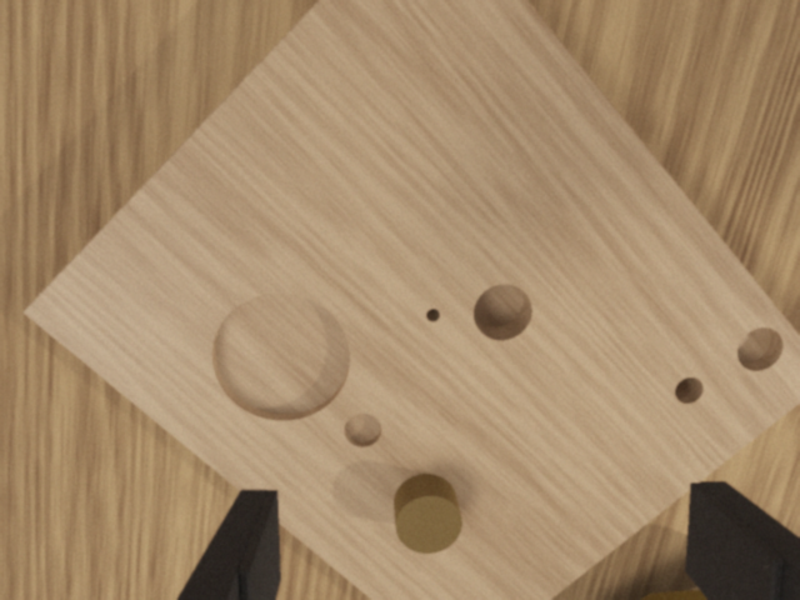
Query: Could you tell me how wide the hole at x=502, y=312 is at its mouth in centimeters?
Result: 2.0 cm
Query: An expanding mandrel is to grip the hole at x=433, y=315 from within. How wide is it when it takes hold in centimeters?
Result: 0.5 cm
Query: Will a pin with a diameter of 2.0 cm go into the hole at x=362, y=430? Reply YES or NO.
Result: NO
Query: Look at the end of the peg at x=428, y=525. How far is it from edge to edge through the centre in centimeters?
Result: 2.3 cm
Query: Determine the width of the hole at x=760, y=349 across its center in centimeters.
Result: 1.6 cm
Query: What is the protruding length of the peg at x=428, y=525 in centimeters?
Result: 1.4 cm
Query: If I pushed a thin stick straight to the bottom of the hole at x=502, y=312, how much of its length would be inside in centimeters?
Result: 1.4 cm
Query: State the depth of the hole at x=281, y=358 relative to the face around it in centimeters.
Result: 0.5 cm
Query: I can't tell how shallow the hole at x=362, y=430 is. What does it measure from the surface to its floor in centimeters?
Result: 0.4 cm
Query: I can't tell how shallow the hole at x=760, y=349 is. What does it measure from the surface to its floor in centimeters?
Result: 0.7 cm
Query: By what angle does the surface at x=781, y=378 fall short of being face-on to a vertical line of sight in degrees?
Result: 0 degrees
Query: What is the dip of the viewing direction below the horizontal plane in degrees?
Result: 73 degrees
